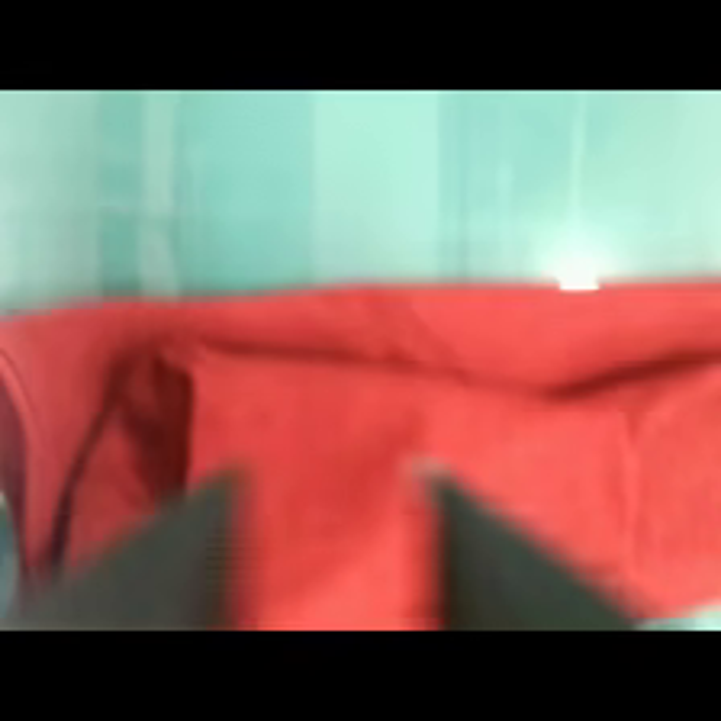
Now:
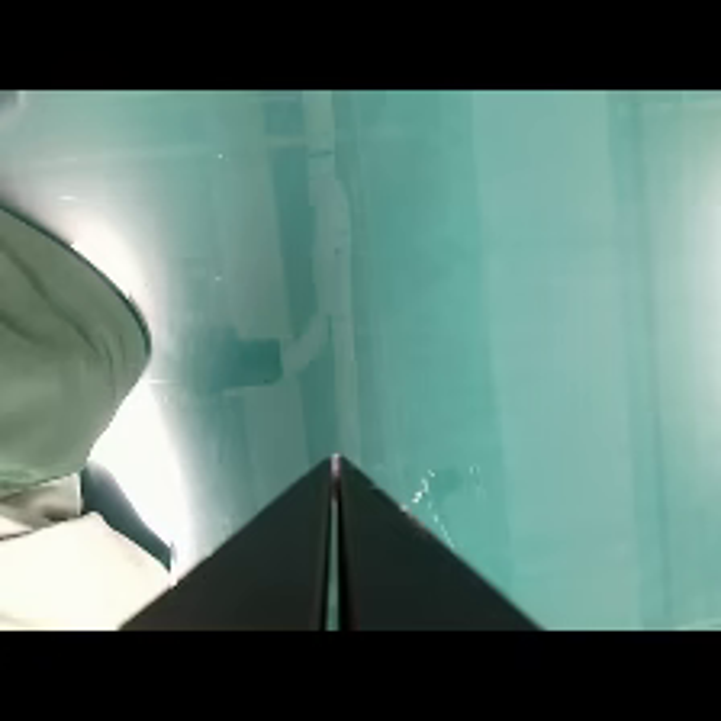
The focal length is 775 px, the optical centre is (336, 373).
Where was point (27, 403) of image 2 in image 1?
out of view
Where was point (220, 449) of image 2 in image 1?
out of view
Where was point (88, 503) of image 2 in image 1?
out of view
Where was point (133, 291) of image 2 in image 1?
out of view
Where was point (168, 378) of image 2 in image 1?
out of view
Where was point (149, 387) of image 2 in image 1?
out of view
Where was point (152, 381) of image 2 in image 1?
out of view
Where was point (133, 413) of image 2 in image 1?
out of view
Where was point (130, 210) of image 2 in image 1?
out of view
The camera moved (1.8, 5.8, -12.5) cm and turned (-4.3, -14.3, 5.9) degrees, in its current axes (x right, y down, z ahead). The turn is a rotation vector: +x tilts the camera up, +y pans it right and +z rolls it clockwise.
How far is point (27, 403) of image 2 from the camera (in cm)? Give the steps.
Match in image 1: out of view, so can't triangulate
Depth ≈ 28.2 cm
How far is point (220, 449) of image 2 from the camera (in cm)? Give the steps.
Match in image 1: out of view, so can't triangulate
Depth ≈ 38.8 cm
